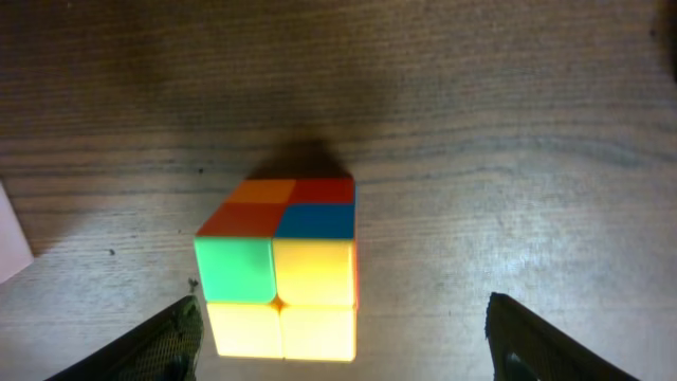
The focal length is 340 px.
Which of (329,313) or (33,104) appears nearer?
(329,313)

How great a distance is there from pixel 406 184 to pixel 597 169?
0.077 meters

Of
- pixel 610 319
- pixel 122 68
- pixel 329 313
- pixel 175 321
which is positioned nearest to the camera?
pixel 175 321

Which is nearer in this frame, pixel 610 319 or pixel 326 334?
pixel 326 334

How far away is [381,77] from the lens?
131 millimetres

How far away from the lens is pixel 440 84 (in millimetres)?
131

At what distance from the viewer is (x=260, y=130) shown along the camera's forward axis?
0.465 ft

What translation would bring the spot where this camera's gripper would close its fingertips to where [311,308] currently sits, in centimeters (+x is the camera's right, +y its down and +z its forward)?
(-0.8, 0.5, 2.0)

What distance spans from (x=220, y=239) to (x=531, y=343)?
0.287ft

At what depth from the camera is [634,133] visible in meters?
0.133

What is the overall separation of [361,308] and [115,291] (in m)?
0.129

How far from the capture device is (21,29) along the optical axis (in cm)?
13.3

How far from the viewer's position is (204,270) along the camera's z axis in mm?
112

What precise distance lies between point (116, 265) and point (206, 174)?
0.074 metres

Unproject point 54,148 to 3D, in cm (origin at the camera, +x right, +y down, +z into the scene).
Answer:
(-12.5, -1.8, 15.1)

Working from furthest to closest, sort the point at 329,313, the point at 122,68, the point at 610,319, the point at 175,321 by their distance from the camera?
1. the point at 610,319
2. the point at 122,68
3. the point at 329,313
4. the point at 175,321

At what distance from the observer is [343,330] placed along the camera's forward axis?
11.8 cm

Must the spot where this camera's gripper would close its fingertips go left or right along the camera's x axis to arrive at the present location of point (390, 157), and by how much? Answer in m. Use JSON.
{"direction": "right", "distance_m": 0.023}

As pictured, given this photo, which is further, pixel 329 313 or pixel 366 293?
pixel 366 293

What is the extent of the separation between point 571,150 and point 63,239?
236 millimetres

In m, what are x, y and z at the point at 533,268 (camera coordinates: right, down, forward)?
(0.092, 0.037, 0.158)

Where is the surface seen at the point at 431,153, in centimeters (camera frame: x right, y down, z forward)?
(3.9, -1.4, 14.1)

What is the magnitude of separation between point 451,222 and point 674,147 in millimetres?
90

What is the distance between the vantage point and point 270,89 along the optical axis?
0.135 metres

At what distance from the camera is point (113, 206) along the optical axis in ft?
0.525

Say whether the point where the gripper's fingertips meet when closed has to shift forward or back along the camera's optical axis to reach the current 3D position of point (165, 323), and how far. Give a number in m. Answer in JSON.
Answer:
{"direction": "back", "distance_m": 0.017}

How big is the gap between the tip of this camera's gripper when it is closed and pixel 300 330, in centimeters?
3.1
